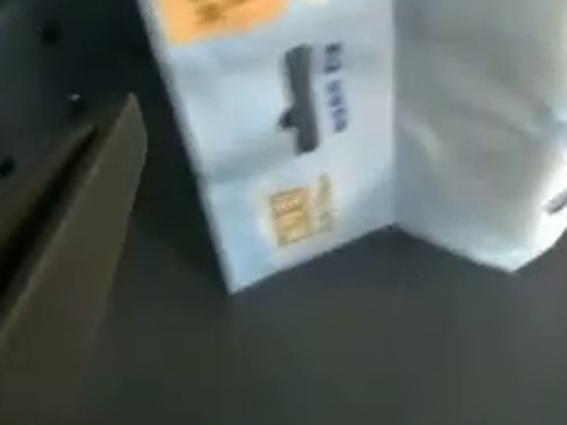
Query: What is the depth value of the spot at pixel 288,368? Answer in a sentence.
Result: Looking through the camera, the spot at pixel 288,368 is about 18.9 cm away.
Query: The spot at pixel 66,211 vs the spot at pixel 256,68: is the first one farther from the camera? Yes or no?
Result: No.
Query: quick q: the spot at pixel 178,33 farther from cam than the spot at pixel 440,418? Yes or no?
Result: No.
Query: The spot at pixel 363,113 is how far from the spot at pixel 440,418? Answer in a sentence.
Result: The vector from the spot at pixel 440,418 to the spot at pixel 363,113 has a length of 6.7 cm.
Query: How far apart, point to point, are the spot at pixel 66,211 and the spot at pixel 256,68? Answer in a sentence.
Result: Taking depth into account, the spot at pixel 66,211 and the spot at pixel 256,68 are 5.3 cm apart.
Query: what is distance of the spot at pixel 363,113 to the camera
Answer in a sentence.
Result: The estimated depth of the spot at pixel 363,113 from the camera is 16.5 cm.
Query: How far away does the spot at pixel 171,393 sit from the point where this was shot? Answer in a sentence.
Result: The spot at pixel 171,393 lies at roughly 19.0 cm from the camera.
